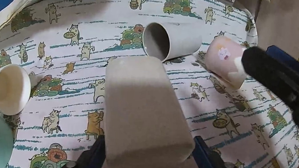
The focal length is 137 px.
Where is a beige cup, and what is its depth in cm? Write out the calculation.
Location: (142, 106)
Edge pixels: (104, 116), (183, 113)
Apparent size = sqrt((183 - 104)**2 + (116 - 113)**2) = 79 px
Physical size ~ 5.8 cm
Distance from the camera = focal length * physical size / apparent size = 137 * 5.8 / 79 = 10.1 cm
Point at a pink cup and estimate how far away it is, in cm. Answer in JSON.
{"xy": [227, 61], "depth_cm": 21.2}
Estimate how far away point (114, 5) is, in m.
0.240
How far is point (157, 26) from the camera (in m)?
0.241
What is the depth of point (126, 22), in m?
0.274
